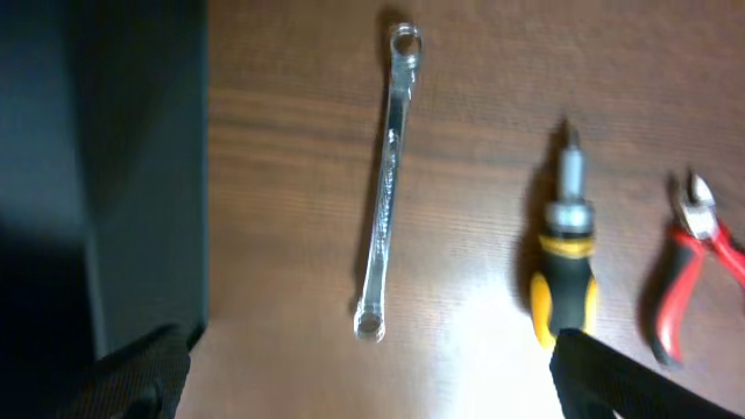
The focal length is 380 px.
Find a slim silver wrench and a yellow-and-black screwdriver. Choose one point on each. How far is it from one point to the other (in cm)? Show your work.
Slim silver wrench: at (387, 175), depth ≈ 19.7 cm
Yellow-and-black screwdriver: at (565, 274), depth ≈ 18.5 cm
Gap in the image plane ≈ 10.0 cm
Depth gap = 19.7 − 18.5 = 1.2 cm
Straight-line distance = √(gap in the image plane² + depth gap²) = √(10.0² + 1.2²) = 10.1 cm
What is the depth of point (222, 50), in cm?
18.0
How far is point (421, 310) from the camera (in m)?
0.222
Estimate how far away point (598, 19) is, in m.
0.171
